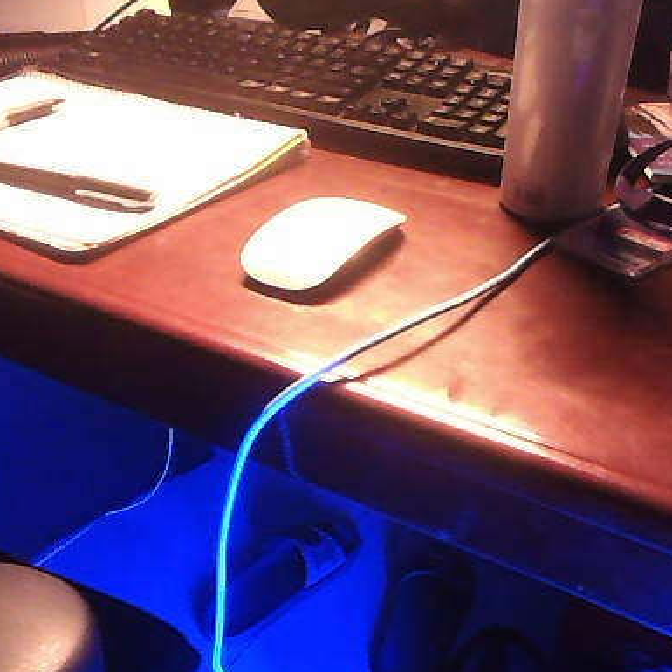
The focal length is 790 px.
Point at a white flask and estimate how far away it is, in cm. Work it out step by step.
Pixel: (573, 51)
Edge pixels: (509, 100), (620, 112)
Size in the image = sqrt((620 - 509)**2 + (112 - 100)**2) = 112 px
Actual size ~ 6.5 cm
Distance from the camera = focal length * actual size / size in the image = 790 * 6.5 / 112 = 45.8 cm
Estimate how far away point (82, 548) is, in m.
1.396
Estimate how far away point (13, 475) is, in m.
1.275
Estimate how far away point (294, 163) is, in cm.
56.8
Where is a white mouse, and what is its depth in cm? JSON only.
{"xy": [316, 234], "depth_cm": 44.7}
